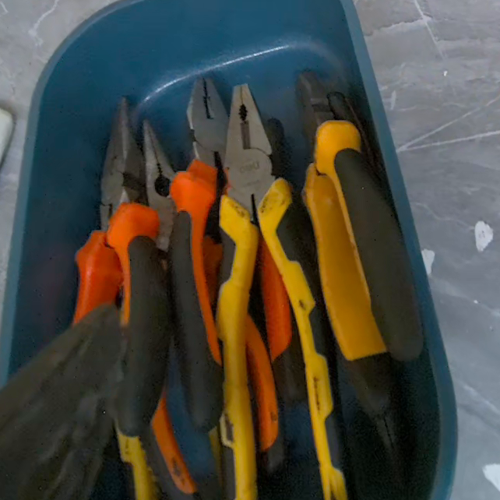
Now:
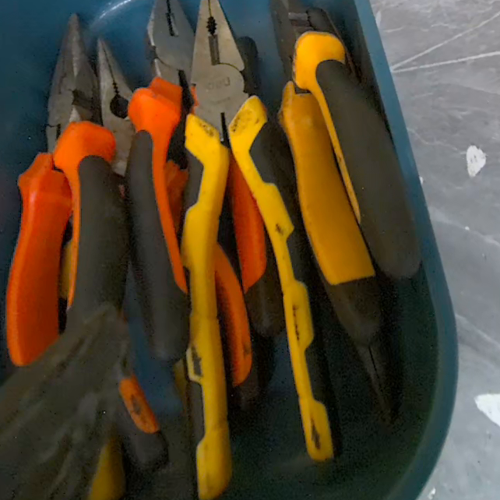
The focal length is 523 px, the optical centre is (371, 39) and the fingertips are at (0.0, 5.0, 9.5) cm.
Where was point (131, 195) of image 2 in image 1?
[172, 270]
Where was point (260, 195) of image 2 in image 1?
[285, 272]
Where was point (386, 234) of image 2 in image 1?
[392, 316]
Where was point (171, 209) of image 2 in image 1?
[207, 283]
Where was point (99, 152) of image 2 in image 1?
[145, 232]
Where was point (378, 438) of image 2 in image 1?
out of view
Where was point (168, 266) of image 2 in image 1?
[204, 338]
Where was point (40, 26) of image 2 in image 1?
[95, 108]
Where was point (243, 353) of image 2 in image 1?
[270, 420]
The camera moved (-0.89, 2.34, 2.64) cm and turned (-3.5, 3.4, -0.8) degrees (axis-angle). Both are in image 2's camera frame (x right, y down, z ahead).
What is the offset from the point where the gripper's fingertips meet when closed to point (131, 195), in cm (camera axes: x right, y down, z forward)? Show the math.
Match in image 1: (172, 270)
Lens distortion: small, but non-square pixels can throw off triangulation
Depth by eye ≈ 19.9 cm
Right of the camera ≈ -9.2 cm
Down from the camera ≈ 5.6 cm
From the fingertips = (right, down, depth) − fingertips = (-9.2, 5.6, 19.9) − (0.0, 5.0, 9.5) = (-9.2, 0.6, 10.4) cm
Between the fingers? no
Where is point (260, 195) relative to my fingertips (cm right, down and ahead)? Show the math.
Match in image 1: (285, 272)
Lens distortion: small, but non-square pixels can throw off triangulation
Depth by eye ≈ 20.3 cm
Right of the camera ≈ -4.3 cm
Down from the camera ≈ 5.7 cm
From the fingertips = (right, down, depth) − fingertips = (-4.3, 5.7, 20.3) − (0.0, 5.0, 9.5) = (-4.3, 0.7, 10.8) cm
Between the fingers? no
